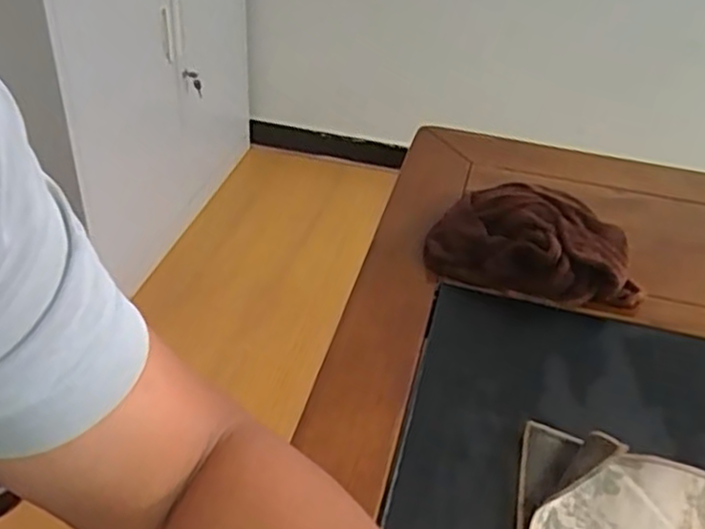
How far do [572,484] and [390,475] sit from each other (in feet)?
0.36

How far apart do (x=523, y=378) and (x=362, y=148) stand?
1.72 metres

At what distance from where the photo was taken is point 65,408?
11.34 inches

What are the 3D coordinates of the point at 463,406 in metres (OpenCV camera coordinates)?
(0.076, 0.097, 0.499)

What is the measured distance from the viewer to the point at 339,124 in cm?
214.3

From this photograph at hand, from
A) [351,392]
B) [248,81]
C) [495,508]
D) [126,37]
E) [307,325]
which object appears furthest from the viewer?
[248,81]

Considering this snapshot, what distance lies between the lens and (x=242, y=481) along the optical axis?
32.6 cm

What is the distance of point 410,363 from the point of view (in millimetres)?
520

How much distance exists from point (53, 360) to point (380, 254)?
37.7 centimetres

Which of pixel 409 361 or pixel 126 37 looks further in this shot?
pixel 126 37

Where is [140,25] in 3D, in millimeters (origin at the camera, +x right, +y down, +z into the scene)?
(-449, -508, 1553)

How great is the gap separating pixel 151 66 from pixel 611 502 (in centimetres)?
141.1

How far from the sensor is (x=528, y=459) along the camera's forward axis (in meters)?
0.47

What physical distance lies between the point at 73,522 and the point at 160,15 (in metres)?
1.41

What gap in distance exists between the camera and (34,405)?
281 mm

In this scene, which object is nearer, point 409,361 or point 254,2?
point 409,361

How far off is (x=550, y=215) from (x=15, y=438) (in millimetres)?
436

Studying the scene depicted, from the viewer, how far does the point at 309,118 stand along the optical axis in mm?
2160

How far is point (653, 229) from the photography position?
0.69 meters

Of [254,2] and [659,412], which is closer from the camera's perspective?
[659,412]

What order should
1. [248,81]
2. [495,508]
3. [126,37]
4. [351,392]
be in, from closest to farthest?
[495,508] < [351,392] < [126,37] < [248,81]

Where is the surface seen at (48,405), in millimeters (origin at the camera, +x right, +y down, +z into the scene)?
(-118, 55, 284)

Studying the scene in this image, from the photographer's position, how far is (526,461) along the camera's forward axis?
464 mm
